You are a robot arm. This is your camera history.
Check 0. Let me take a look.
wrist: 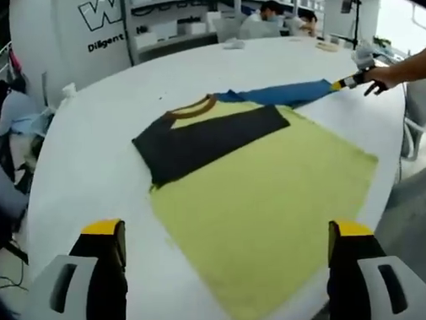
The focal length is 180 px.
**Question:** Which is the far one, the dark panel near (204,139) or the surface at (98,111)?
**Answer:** the surface at (98,111)

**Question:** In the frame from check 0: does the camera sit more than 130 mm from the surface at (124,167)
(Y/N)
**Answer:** Y

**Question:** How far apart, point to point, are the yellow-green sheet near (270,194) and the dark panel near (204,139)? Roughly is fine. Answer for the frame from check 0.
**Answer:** 165 mm

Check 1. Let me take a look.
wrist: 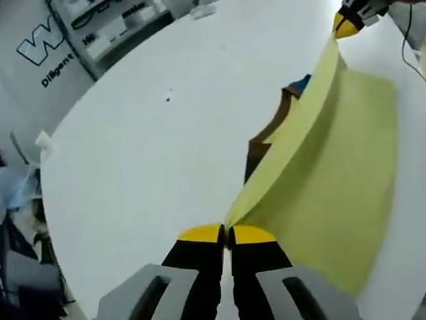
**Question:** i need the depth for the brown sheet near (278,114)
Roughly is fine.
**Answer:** 257 mm

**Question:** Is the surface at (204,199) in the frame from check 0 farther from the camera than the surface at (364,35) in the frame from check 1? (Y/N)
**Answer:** N

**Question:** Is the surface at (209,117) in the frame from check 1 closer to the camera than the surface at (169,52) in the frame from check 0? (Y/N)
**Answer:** Y

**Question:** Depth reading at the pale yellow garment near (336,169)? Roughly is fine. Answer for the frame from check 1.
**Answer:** 173 mm

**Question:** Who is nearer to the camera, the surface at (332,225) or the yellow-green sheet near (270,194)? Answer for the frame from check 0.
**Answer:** the surface at (332,225)

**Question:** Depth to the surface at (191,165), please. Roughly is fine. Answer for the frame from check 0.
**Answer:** 299 mm

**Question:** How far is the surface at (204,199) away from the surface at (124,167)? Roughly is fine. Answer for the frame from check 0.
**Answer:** 174 mm

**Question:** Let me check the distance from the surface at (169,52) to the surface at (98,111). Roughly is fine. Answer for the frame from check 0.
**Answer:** 2227 mm

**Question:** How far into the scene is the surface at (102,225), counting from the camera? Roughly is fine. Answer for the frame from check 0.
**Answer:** 93 mm

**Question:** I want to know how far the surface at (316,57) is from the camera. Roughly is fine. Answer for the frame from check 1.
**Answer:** 304 mm

